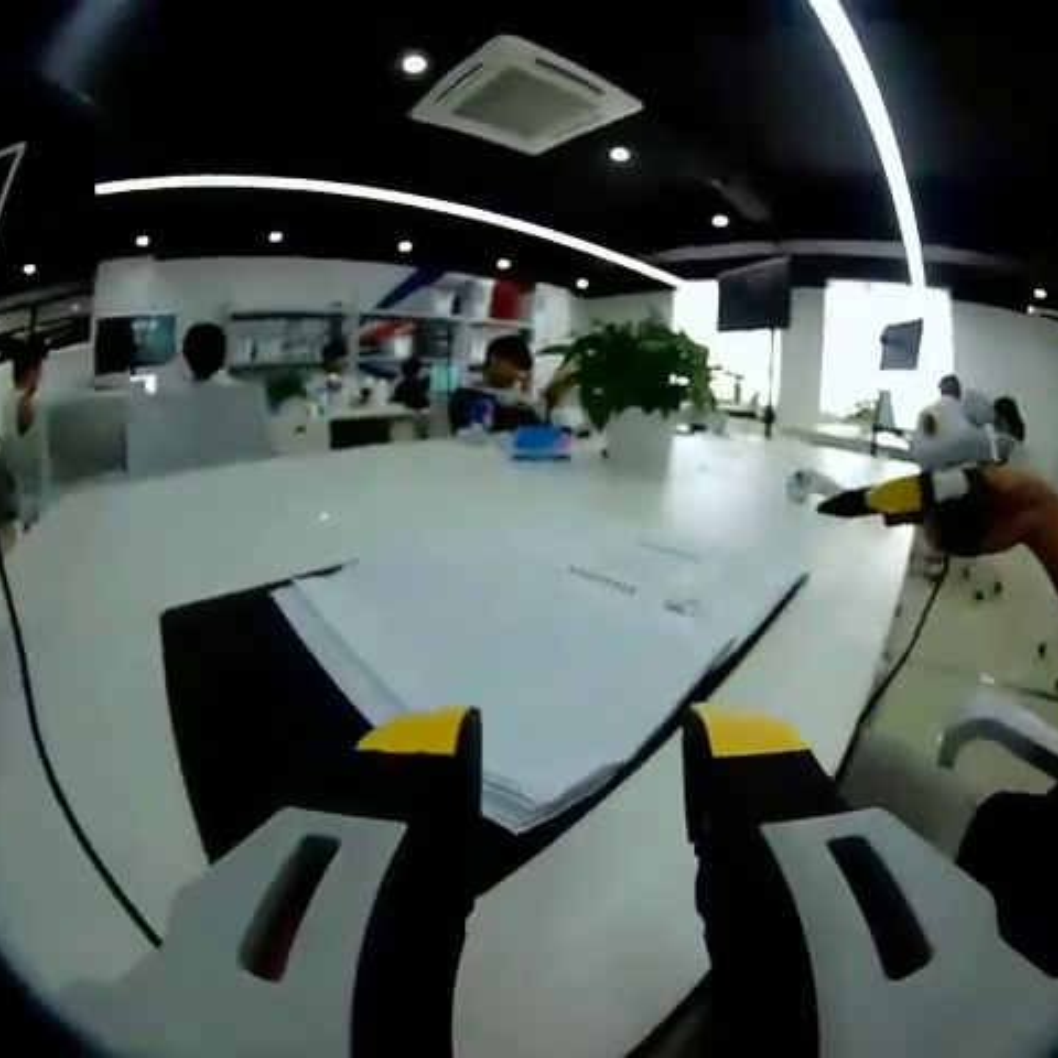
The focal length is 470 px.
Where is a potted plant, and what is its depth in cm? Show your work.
Location: (638, 373)
Opposite edges: (588, 420), (707, 361)
Span in the image = √((707 - 588)² + (420 - 361)²) = 133 px
Physical span ≈ 25.6 cm
Depth = focal length · physical span / span in the image = 470 · 25.6 / 133 = 90.5 cm
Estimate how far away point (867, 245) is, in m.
3.685
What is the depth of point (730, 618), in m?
0.321
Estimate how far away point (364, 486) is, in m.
0.713
